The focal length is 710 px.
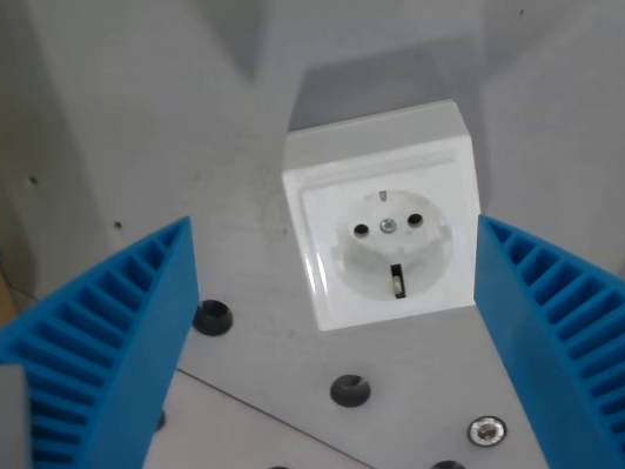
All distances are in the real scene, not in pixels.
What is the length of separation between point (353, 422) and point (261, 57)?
0.17m

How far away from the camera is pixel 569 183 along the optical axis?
0.27m

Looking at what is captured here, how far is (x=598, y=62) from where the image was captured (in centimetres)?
25.5

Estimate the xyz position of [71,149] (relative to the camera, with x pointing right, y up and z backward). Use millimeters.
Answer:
(-92, 32, -276)

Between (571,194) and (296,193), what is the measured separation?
0.384ft

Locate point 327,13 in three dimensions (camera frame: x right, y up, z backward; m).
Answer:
(0.005, 0.078, -0.251)

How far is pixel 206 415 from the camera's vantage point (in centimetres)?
32.7

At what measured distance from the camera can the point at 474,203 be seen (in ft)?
0.74

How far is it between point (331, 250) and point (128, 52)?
0.344ft

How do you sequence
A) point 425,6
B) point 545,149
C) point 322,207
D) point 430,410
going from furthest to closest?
point 430,410 > point 545,149 > point 425,6 > point 322,207

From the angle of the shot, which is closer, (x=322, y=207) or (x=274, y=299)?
(x=322, y=207)

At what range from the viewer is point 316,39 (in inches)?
10.04

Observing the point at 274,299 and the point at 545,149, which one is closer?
the point at 545,149

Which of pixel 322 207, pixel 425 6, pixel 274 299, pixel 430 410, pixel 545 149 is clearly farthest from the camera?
pixel 430 410

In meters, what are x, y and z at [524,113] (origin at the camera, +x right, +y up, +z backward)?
(0.079, 0.045, -0.263)

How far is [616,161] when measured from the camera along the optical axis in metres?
0.27

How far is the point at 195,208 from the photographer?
284mm

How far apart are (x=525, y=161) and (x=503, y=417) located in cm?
12.2

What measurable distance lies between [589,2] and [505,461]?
0.20 meters

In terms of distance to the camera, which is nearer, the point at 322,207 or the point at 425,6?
the point at 322,207

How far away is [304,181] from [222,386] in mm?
131

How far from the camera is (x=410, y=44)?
10.02 inches

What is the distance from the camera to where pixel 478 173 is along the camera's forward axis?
0.898 ft
